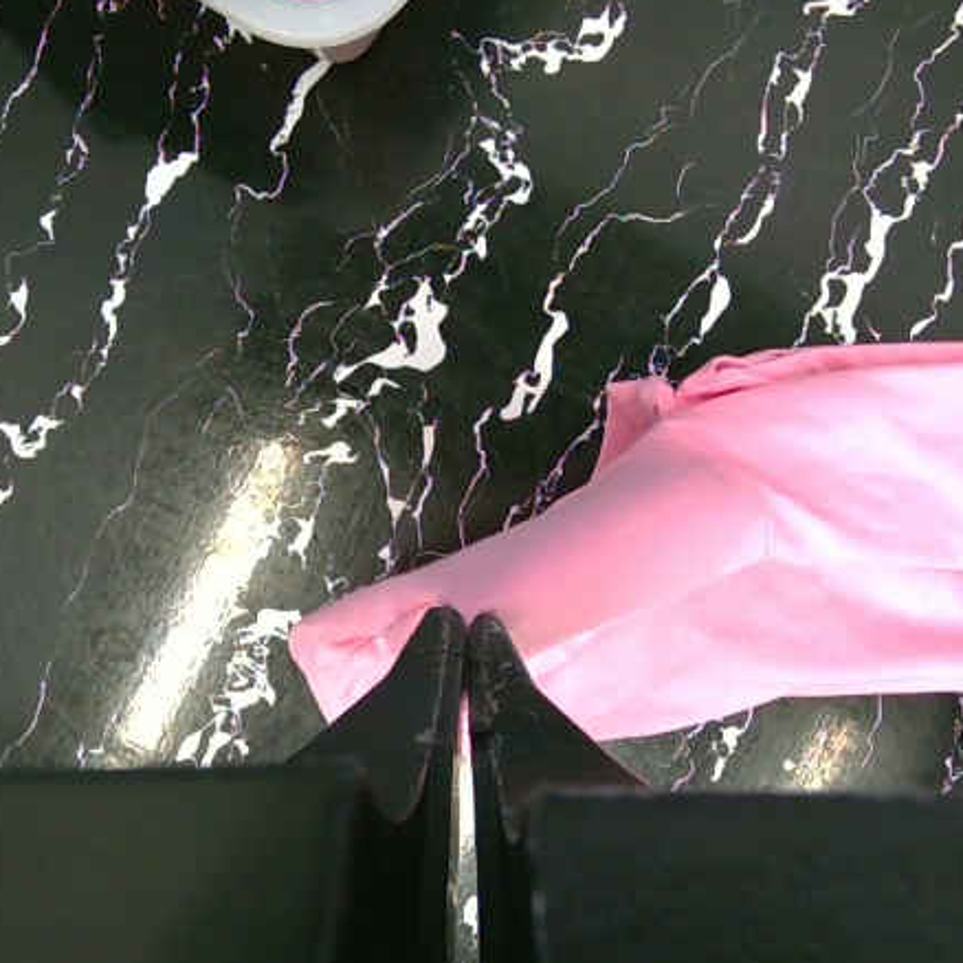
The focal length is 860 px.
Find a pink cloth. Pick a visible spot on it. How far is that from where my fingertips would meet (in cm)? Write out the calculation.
Where the fingertips would meet: pixel (469, 640), depth ≈ 14.9 cm
Pink cloth: pixel (840, 519), depth ≈ 33.6 cm
Ahead = object depth − fingertip depth = 33.6 − 14.9 = 18.7 cm
Right of the fingertips ≈ 14.4 cm
Down from the fingertips ≈ -2.3 cm
Straight-line distance = √(ahead² + right² + down²) = √(18.7² + 14.4² + (-2.3)²) = 23.7 cm
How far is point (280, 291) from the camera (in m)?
0.36
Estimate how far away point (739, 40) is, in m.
0.37
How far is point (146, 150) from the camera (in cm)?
35.9
